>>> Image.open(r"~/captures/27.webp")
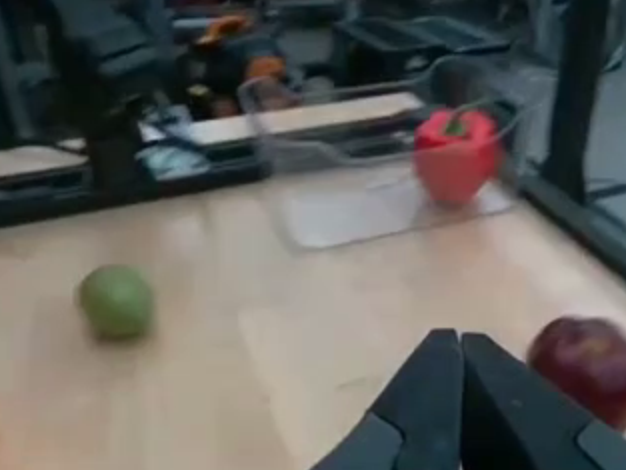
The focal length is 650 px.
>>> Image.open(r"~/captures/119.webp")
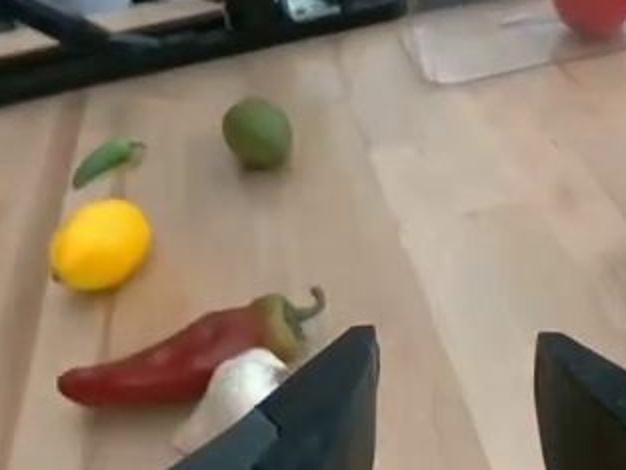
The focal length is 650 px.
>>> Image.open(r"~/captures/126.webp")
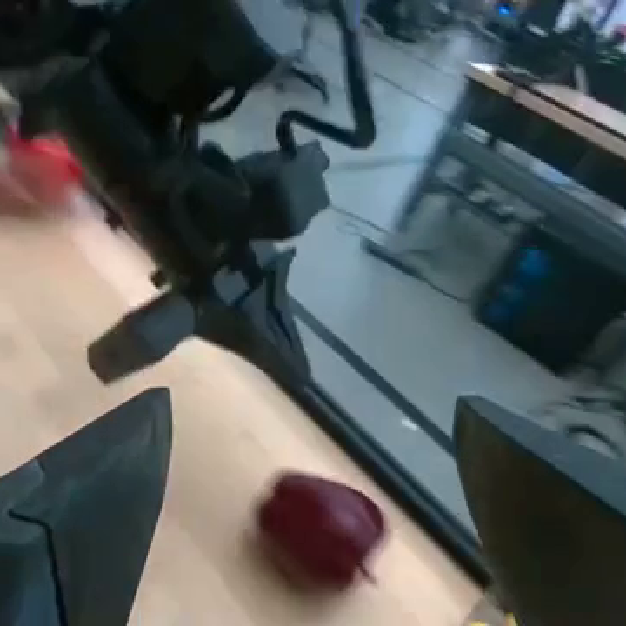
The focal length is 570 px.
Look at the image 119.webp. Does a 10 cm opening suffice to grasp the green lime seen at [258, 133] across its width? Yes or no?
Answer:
yes
